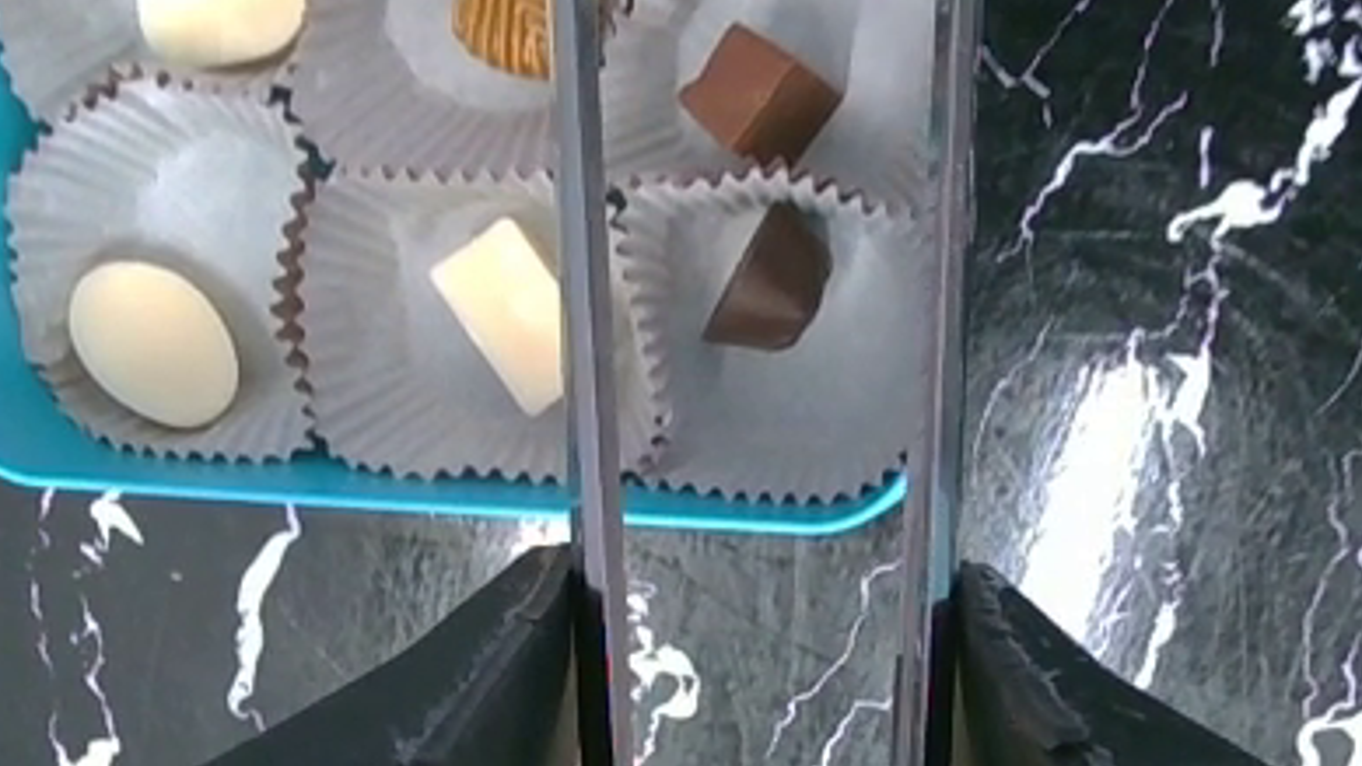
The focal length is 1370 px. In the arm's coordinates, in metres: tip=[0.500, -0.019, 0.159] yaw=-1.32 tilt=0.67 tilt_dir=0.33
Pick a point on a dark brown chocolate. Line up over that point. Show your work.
Dark brown chocolate: pixel (775, 288)
Where the gripper would land: (814, 387)
Offset right in the picture ≈ -0.007 m
Offset up in the picture ≈ 0.021 m
Picture right, in the arm's axes = (cos(yaw), sin(yaw)) = (cos(-1.32), sin(-1.32)) = (0.248, -0.969)
Picture up, in the arm's axes = (-sin(yaw), cos(yaw)) = (0.969, 0.248)
Move = offset right × picture right + offset up × picture up = -0.007 × (0.248, -0.969) + 0.021 × (0.969, 0.248) = (0.019, 0.012) m
Goal = tip + move = (0.500, -0.019) + (0.019, 0.012) = (0.519, -0.007) m
Distance to move = √(0.019² + 0.012²) = 0.022 m
Lined up before moving (within 0.02 m)? 0.022 ≥ 0.02, so no
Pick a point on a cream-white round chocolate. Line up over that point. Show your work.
Cream-white round chocolate: pixel (155, 348)
Where the gripper would land: (814, 387)
Offset right in the picture ≈ -0.137 m
Offset up in the picture ≈ 0.005 m
Picture right, in the arm's axes = (cos(yaw), sin(yaw)) = (cos(-1.32), sin(-1.32)) = (0.248, -0.969)
Picture up, in the arm's axes = (-sin(yaw), cos(yaw)) = (0.969, 0.248)
Move = offset right × picture right + offset up × picture up = -0.137 × (0.248, -0.969) + 0.005 × (0.969, 0.248) = (-0.029, 0.134) m
Goal = tip + move = (0.500, -0.019) + (-0.029, 0.134) = (0.471, 0.115) m
Distance to move = √((-0.029)² + 0.134²) = 0.137 m
Lined up before moving (within 0.02 m)? 0.137 ≥ 0.02, so no
